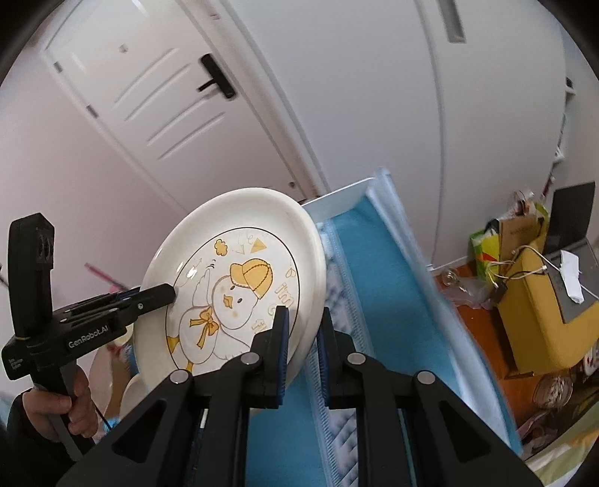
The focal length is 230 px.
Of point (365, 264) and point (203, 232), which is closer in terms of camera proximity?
point (203, 232)

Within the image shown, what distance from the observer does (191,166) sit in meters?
1.178

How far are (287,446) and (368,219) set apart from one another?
286 mm

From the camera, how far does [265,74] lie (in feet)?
0.997

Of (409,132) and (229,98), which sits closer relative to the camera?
(409,132)

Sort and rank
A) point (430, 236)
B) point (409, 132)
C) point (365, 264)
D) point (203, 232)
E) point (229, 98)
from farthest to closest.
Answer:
point (229, 98), point (430, 236), point (409, 132), point (365, 264), point (203, 232)

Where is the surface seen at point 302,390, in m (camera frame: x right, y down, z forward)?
(0.003, 0.140, 0.212)

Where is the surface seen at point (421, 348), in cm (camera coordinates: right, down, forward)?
(11.8, 9.0, 18.8)

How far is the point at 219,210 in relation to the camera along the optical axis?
0.185 metres

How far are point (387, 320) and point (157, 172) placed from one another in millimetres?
1449

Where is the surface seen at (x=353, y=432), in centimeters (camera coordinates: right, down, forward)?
(5.0, 16.6, 16.6)

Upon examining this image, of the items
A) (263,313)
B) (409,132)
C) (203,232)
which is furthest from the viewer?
(409,132)

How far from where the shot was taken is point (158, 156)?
3.493 ft

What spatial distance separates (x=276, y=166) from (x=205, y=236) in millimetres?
1204

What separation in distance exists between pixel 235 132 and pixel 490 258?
4.260 feet

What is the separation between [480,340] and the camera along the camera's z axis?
2.120 feet

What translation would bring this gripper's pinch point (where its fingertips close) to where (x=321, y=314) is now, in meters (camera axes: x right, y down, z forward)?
(0.009, -0.009, -0.023)

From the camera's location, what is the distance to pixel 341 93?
13.29 inches

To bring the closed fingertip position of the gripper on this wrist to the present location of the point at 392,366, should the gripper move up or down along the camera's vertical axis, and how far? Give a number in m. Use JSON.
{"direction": "down", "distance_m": 0.070}

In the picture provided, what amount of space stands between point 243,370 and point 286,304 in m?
0.074

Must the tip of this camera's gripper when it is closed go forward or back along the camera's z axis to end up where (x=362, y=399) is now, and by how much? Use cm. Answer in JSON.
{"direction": "back", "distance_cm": 7.1}

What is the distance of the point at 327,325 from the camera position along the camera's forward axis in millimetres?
98

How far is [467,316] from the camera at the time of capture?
0.722 meters

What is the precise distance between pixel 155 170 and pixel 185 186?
22.7cm

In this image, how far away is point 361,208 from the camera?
0.974 feet

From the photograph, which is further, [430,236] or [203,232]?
[430,236]

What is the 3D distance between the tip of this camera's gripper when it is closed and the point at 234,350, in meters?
0.058
